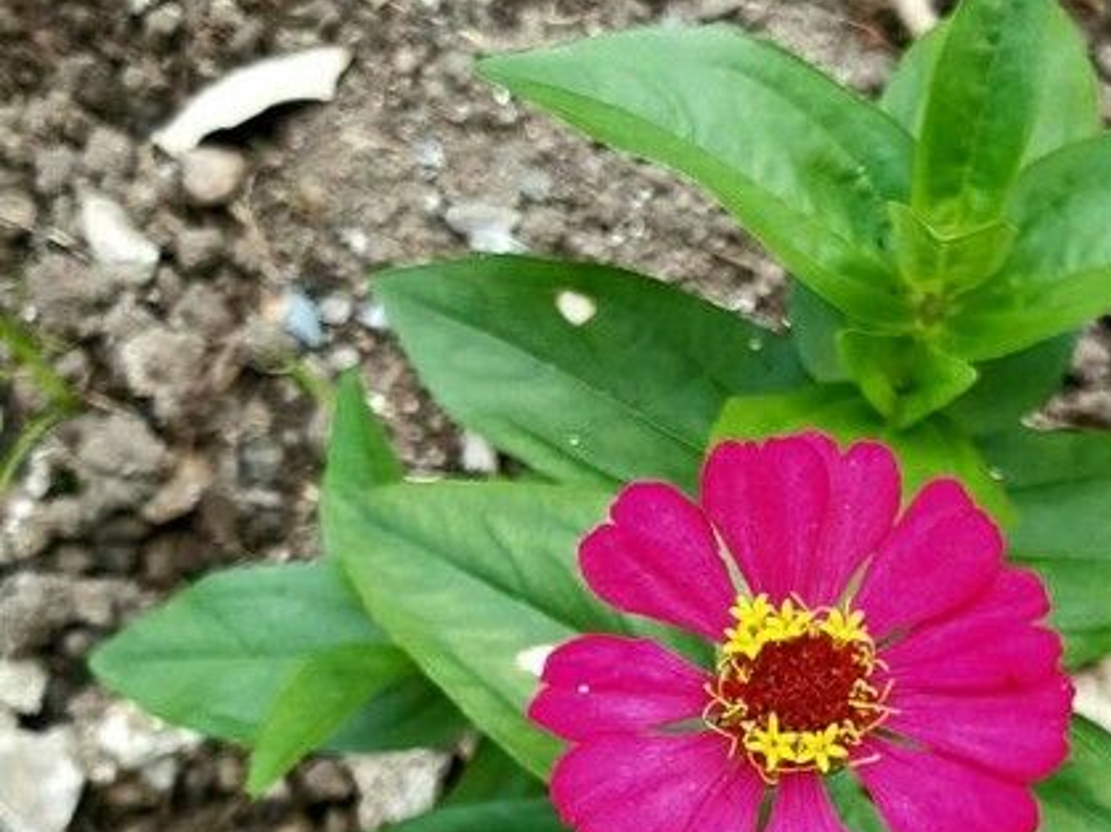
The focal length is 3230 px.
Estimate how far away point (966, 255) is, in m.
0.371
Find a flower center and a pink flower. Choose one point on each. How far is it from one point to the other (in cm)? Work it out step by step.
Flower center: pixel (796, 684), depth ≈ 34.7 cm
Pink flower: pixel (802, 698), depth ≈ 34.7 cm
Offset in the image plane ≈ 0.2 cm
Depth offset = 34.7 − 34.7 = 0.0 cm
Distance = √(offset in the image plane² + depth offset²) = √(0.2² + 0.0²) = 0.2 cm
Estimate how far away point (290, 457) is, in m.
0.471
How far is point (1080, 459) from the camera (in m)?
0.404
